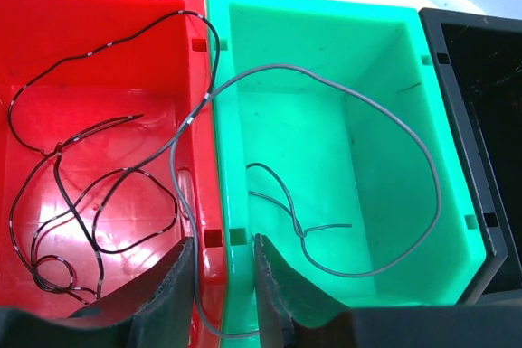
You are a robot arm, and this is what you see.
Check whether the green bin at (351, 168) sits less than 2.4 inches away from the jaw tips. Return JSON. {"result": false}
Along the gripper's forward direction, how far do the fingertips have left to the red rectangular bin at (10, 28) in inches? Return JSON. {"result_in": 3.8}
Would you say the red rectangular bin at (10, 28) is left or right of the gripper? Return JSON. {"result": "left"}
